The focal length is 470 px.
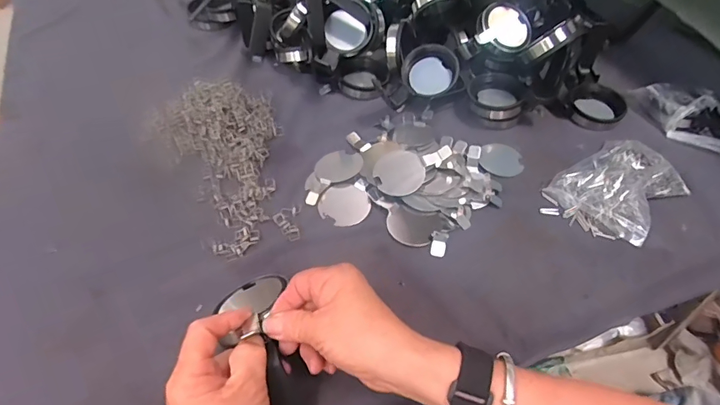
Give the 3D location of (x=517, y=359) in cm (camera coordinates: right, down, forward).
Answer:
(13.8, 13.8, 40.2)

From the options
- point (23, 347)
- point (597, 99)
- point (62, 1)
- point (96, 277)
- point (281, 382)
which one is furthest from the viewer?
point (62, 1)

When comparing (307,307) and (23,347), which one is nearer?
(307,307)

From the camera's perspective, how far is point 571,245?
0.463 m

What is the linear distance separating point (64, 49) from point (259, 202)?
410mm

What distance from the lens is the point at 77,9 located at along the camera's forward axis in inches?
30.58

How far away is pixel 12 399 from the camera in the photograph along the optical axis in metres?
0.365

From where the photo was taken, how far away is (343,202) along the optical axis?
50.0 cm

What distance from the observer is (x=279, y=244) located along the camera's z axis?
461mm

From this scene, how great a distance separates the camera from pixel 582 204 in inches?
19.02

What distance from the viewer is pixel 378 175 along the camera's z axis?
0.500 m

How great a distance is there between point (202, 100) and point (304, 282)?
0.289m

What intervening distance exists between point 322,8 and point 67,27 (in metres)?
0.408

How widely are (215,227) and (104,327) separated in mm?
130

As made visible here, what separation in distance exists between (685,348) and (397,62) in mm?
756

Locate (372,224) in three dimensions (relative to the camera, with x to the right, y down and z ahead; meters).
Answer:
(0.014, 0.022, 0.474)

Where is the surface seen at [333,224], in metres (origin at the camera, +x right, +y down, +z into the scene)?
(-0.026, 0.023, 0.479)

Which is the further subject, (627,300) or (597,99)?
(597,99)

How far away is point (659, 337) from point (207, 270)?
84.5 cm

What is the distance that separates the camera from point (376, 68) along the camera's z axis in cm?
64.8

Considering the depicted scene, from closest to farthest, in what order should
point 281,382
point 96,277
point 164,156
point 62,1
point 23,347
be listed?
point 281,382 < point 23,347 < point 96,277 < point 164,156 < point 62,1

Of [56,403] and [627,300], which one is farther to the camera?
[627,300]

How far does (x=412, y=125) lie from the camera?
0.573 metres
